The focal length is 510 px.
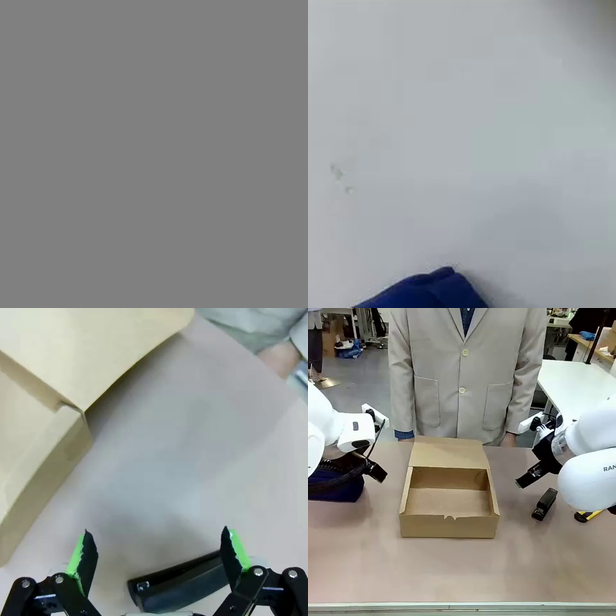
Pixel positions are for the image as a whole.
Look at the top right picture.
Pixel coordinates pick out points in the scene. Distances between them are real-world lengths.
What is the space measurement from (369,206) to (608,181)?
0.403ft

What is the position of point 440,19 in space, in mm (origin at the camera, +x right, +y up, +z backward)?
(-12, 73, -273)

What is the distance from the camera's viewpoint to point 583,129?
244 mm

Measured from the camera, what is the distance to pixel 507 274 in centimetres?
24.3

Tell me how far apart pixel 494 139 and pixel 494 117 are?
0.012 metres

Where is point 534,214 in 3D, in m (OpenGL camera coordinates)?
(0.034, -0.029, -0.244)

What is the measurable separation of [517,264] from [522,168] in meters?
0.047

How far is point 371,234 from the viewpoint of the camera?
265mm

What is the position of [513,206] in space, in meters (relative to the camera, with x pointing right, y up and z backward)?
(0.025, -0.025, -0.247)

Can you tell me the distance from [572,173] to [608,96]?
42mm

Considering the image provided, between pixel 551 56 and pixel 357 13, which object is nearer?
pixel 551 56

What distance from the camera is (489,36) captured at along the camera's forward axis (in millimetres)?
264

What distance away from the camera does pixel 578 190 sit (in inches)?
9.46

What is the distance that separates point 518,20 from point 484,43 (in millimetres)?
21

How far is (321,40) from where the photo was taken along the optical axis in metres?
0.292

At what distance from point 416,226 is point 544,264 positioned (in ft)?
0.221

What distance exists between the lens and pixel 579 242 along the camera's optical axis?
0.236 m

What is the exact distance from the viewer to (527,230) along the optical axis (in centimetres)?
24.4

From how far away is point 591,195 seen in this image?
238 mm
